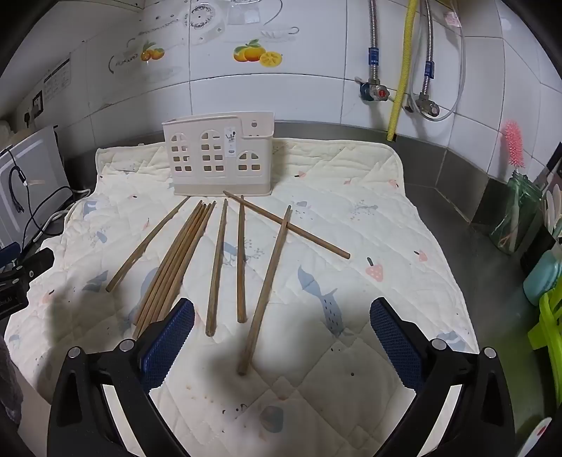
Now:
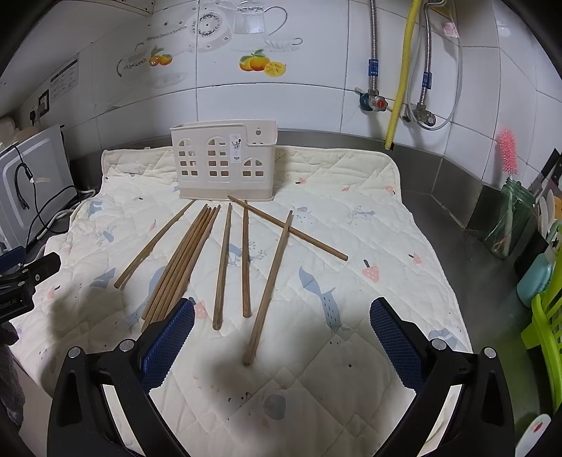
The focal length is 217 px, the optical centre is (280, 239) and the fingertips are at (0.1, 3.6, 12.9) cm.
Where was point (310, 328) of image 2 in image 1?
[310, 333]
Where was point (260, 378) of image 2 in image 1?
[256, 388]
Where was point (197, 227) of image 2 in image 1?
[191, 225]
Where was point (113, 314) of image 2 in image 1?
[106, 318]
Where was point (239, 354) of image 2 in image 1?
[234, 363]
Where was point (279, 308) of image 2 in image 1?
[277, 312]
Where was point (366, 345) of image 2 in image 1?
[370, 351]
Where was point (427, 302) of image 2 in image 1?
[433, 302]
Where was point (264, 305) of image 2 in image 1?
[260, 309]
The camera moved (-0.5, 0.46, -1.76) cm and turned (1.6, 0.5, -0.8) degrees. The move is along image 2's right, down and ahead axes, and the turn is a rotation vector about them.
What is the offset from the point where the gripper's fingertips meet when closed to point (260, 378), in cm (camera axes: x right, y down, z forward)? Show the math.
Match in image 1: (256, 388)
Lens distortion: too large to triangulate
Depth by eye ≈ 15.9 cm
Right of the camera ≈ -1.7 cm
Down from the camera ≈ 12.1 cm
From the fingertips = (right, down, depth) − fingertips = (-1.7, 12.1, 15.9) − (0.1, 3.6, 12.9) = (-1.8, 8.5, 3.0) cm
Would closing now pinch that exact spot? no
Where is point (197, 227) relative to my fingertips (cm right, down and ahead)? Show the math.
Match in image 1: (191, 225)
Lens distortion: small
With the camera's turn undone = (191, 225) rotated by (-1.6, -0.5, 0.8) degrees = (189, 230)
Disparity in x = 189 − 197 = -8 px, too small to triangulate
Depth by eye ≈ 31.5 cm
Right of the camera ≈ -12.7 cm
Down from the camera ≈ -1.7 cm
From the fingertips = (right, down, depth) − fingertips = (-12.7, -1.7, 31.5) − (0.1, 3.6, 12.9) = (-12.8, -5.3, 18.6) cm
Would closing now pinch that exact spot? no
